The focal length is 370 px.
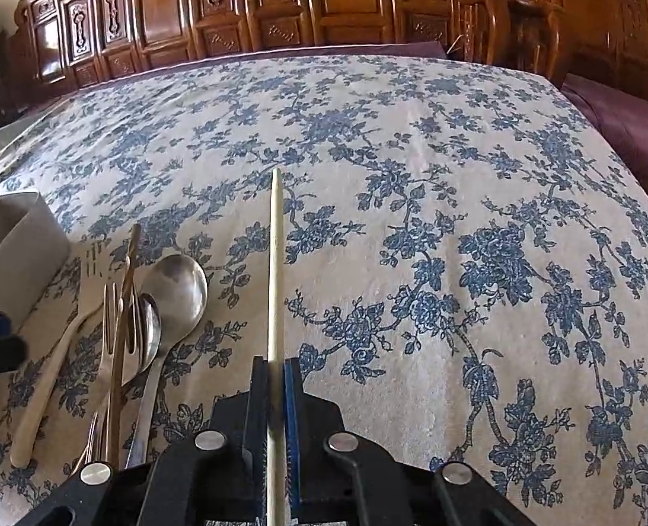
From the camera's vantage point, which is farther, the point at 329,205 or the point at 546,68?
the point at 546,68

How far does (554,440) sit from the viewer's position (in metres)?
0.125

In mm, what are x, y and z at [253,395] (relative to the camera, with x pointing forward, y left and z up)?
(97, 19, -37)

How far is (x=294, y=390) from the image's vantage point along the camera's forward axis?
99mm

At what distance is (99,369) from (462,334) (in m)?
0.189

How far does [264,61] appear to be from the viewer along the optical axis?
54.2cm

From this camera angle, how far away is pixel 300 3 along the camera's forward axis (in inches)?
38.52

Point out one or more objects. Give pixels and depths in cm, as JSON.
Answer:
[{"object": "flowered tabletop", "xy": [485, 188], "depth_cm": 25.0}, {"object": "pale chopstick", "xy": [275, 259], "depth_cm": 14.8}]

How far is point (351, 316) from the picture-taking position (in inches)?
7.10

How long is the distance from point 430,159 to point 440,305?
147 mm

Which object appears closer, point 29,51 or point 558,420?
point 558,420

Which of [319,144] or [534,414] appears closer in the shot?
[534,414]

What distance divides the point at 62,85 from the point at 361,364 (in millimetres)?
1891

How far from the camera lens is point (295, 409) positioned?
3.59 inches

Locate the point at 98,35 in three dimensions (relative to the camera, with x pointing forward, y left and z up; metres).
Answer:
(1.114, 0.917, 1.005)

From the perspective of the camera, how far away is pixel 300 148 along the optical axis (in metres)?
0.296

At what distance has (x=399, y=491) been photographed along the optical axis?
2.46 inches

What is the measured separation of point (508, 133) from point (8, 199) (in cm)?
47.1
